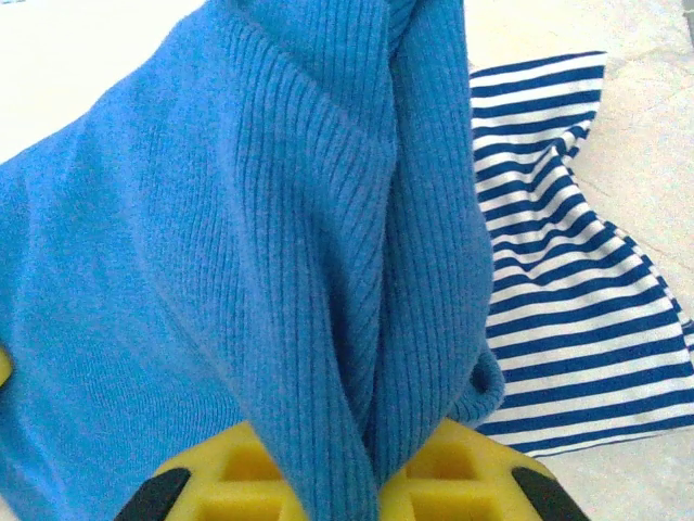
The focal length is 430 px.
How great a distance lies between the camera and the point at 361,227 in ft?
0.209

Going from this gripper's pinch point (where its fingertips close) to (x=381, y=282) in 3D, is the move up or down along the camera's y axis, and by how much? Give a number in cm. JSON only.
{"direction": "up", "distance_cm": 3.2}

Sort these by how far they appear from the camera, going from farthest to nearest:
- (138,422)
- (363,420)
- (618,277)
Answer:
(618,277)
(138,422)
(363,420)

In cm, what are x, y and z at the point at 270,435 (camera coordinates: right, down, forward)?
(-1.0, 2.5, 6.0)

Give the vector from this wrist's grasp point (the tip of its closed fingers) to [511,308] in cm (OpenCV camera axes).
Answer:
(7.3, -1.5, 9.4)

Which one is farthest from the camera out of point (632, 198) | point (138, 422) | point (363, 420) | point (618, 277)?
point (632, 198)

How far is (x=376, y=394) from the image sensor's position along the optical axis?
0.209ft

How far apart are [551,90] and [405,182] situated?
178 millimetres

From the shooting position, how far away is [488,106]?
0.679 ft

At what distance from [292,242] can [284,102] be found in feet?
0.074

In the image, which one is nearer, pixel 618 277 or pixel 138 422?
pixel 138 422

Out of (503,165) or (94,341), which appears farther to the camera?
(503,165)

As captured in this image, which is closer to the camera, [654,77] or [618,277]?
[618,277]

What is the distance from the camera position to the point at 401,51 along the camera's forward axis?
2.88 inches

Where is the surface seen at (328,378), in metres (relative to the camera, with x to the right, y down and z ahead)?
(-0.002, 0.016, 0.059)

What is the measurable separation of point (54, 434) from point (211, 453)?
0.420 ft

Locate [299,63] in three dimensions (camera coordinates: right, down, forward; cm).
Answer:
(-0.7, -3.3, 7.1)

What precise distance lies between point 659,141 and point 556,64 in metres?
0.066

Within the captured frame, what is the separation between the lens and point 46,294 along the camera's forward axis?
147 millimetres

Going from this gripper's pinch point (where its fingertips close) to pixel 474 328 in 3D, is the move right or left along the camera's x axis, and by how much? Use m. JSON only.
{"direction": "right", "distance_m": 0.020}

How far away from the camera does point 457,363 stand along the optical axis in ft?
0.215

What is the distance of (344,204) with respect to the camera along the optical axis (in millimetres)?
64

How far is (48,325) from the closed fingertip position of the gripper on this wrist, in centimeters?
11.9

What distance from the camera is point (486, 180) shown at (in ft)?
0.656

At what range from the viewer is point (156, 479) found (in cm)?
6.1

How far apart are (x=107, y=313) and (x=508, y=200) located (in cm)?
17.0
